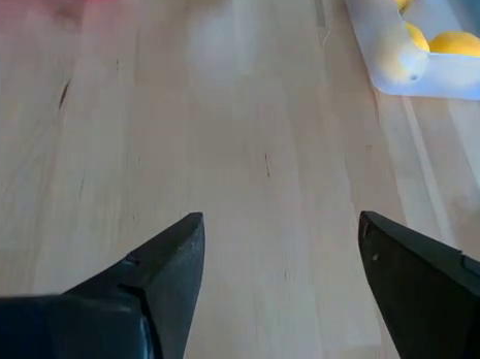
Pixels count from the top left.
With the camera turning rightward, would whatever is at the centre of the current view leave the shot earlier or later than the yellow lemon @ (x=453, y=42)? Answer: earlier
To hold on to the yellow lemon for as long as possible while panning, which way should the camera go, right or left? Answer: right
